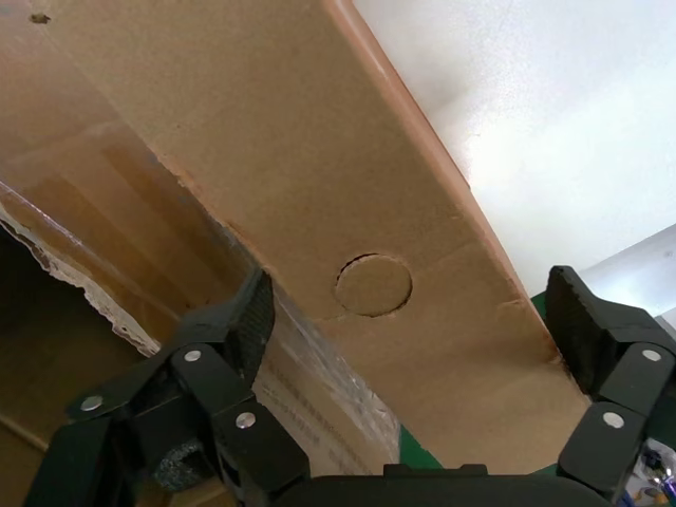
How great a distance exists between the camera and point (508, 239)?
40.6 cm

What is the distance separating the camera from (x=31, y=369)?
15.48 inches

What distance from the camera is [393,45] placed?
0.325 metres

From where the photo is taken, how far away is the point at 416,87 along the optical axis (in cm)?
34.0

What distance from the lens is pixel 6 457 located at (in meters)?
0.356
